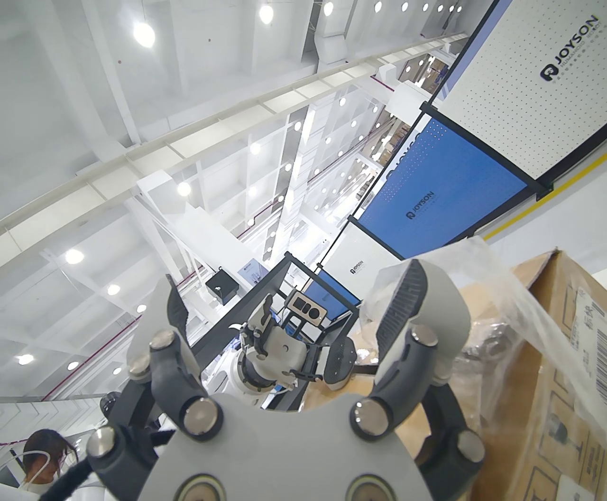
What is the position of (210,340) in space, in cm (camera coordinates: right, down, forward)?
(-25.7, 27.5, 67.1)

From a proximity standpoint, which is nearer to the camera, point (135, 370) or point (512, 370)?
point (135, 370)

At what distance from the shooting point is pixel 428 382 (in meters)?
0.065

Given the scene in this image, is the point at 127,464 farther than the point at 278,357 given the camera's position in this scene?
No

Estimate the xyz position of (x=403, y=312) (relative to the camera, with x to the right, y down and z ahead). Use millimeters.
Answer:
(40, 25, 86)

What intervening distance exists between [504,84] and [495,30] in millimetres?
296

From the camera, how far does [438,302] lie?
0.079 meters

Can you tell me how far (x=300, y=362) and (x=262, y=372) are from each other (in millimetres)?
56

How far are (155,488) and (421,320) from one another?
0.276 ft

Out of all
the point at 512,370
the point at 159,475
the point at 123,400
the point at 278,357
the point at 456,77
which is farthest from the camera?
the point at 456,77

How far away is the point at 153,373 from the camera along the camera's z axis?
0.224 feet

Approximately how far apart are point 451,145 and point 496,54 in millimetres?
572

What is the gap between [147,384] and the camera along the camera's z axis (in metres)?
0.072

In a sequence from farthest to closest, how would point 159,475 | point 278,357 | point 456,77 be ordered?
point 456,77
point 278,357
point 159,475

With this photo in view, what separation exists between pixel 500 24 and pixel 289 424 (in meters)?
1.884

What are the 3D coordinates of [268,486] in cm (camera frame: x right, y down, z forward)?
(-0.6, 5.1, 4.6)

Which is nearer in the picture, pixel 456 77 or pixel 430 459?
pixel 430 459

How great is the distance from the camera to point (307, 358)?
29.5cm

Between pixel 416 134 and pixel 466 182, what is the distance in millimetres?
534

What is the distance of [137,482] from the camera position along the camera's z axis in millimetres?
50

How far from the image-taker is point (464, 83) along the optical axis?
1315 mm

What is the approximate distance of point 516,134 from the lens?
4.321ft

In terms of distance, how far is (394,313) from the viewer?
9.0 cm
